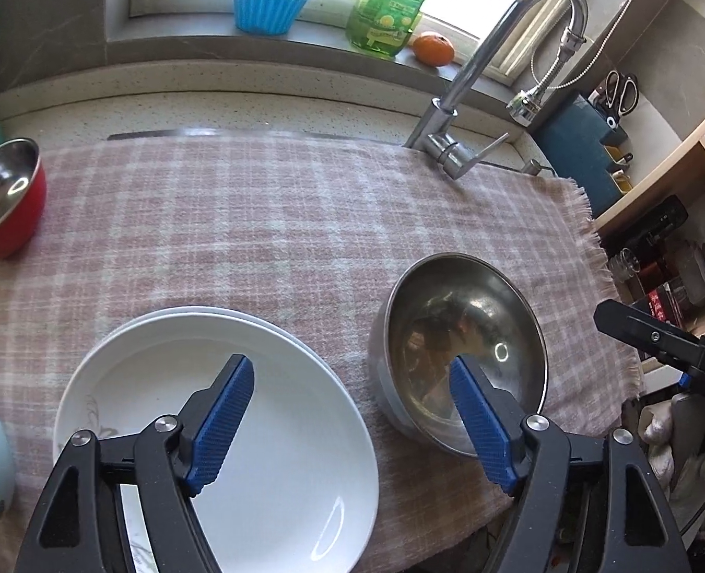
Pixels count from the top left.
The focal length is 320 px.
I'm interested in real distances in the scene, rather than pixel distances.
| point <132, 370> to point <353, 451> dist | 13 cm |
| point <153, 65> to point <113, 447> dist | 46 cm |
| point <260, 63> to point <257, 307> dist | 35 cm |
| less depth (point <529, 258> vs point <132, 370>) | point <132, 370> |
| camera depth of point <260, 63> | 35 cm |
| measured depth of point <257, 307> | 23 cm |
